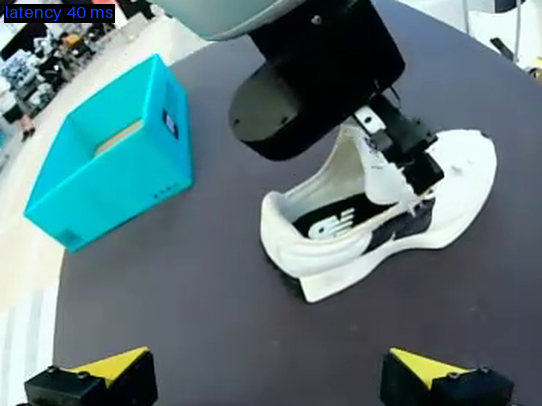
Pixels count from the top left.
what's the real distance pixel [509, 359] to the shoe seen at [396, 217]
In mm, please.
183 mm.
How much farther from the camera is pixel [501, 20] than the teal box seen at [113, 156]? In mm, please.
608 mm.
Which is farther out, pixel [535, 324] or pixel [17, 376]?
Pixel [17, 376].
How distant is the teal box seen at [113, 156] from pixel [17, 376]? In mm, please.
2159 mm.
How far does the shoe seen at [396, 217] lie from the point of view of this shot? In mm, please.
280 mm.
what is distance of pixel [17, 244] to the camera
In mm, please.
2459 mm.
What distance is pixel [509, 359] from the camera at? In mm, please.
217 mm.
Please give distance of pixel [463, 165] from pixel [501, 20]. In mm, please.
1440 mm.
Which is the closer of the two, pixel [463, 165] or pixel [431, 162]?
Pixel [431, 162].
